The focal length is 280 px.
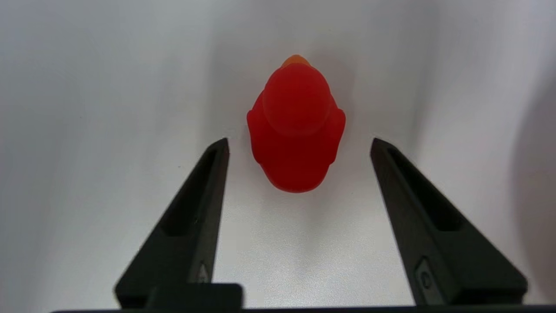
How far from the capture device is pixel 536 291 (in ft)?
0.49

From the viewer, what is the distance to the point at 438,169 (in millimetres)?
147

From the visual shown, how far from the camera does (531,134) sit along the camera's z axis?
14.6 cm

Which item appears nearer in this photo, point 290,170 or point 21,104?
point 290,170

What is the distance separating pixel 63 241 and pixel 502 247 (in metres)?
0.23

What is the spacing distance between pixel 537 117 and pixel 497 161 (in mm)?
31

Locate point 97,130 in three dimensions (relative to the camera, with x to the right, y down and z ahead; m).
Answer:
(-0.096, -0.016, 0.145)

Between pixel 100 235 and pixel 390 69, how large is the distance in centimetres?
17.5

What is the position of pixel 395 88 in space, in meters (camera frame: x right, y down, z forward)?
(0.059, -0.038, 0.145)

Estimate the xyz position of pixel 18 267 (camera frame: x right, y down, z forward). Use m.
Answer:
(-0.139, 0.057, 0.147)

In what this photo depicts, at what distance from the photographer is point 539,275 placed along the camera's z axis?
149mm

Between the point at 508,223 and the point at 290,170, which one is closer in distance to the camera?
the point at 290,170

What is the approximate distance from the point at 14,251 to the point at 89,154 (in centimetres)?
6.5

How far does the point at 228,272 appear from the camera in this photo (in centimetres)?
14.8

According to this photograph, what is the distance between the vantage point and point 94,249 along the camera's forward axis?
0.482 ft

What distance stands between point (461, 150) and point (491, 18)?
2.75 inches

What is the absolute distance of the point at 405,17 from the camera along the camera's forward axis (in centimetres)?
14.3

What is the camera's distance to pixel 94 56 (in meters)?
0.14

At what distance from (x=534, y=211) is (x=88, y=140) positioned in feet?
0.78

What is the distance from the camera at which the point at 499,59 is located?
0.14 m
